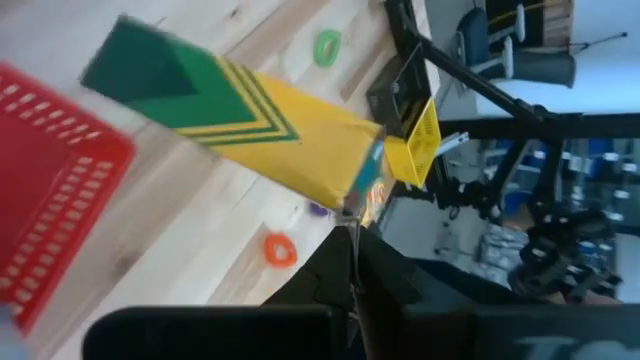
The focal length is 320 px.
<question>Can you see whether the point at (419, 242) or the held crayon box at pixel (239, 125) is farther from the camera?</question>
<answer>the point at (419, 242)</answer>
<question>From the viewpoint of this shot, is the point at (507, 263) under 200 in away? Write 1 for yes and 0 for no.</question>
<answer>1</answer>
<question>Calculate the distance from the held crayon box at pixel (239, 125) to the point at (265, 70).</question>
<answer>~11.4 in</answer>
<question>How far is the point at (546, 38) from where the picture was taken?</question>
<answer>~158.3 in</answer>
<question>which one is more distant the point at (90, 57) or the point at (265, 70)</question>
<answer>the point at (265, 70)</answer>
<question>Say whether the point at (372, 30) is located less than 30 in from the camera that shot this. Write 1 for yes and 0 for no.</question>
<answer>1</answer>
